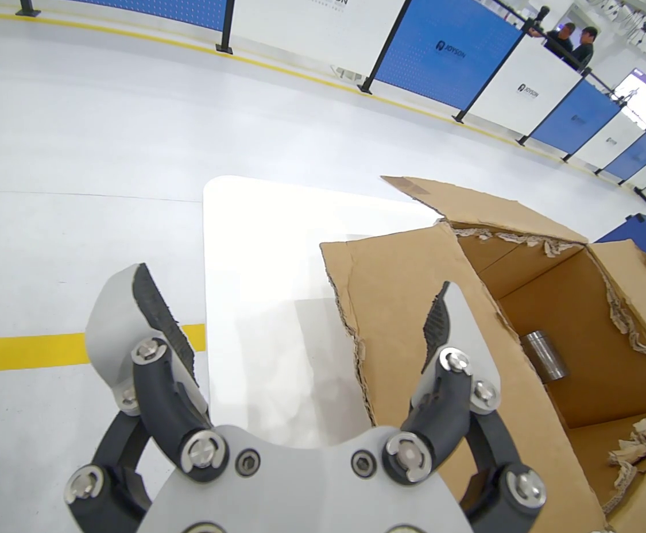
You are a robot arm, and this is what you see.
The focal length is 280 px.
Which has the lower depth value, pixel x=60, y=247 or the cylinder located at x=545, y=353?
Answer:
The cylinder located at x=545, y=353
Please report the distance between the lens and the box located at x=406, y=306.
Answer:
214 mm
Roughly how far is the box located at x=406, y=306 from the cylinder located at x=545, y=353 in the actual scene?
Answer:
332 mm
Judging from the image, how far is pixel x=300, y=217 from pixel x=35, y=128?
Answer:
1528 mm
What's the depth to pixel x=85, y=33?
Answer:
1633 mm
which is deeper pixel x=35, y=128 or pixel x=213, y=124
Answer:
Pixel x=213, y=124
